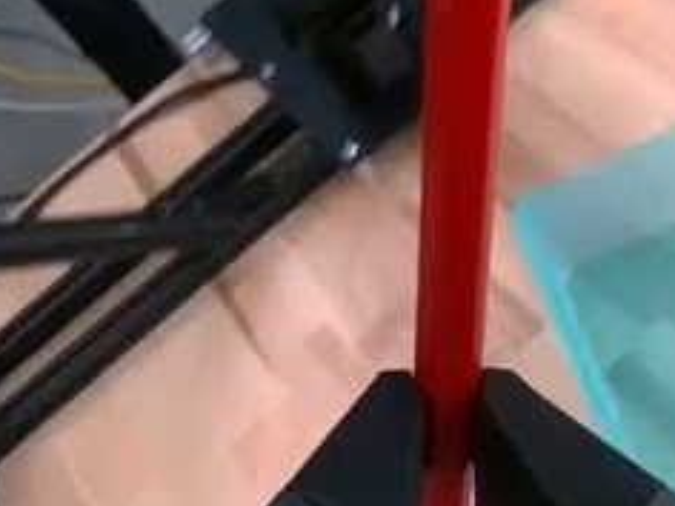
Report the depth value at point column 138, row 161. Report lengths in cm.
68.1

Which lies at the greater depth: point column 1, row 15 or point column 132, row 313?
point column 1, row 15

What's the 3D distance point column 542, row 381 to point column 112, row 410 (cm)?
26.6

